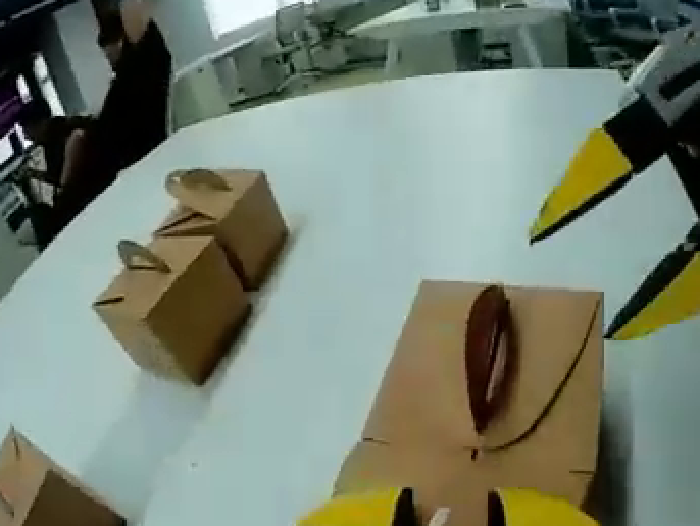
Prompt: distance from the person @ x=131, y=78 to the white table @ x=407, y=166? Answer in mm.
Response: Estimated: 1457 millimeters.

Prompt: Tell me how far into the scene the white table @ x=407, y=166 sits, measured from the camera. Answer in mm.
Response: Around 535 millimeters.

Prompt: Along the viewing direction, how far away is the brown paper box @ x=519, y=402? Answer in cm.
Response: 15.6 centimeters, roughly.

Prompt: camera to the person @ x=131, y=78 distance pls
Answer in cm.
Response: Close to 144.2 centimeters.

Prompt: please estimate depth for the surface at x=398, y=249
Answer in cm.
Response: 40.1 centimeters from the camera.

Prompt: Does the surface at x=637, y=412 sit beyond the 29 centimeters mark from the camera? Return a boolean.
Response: false

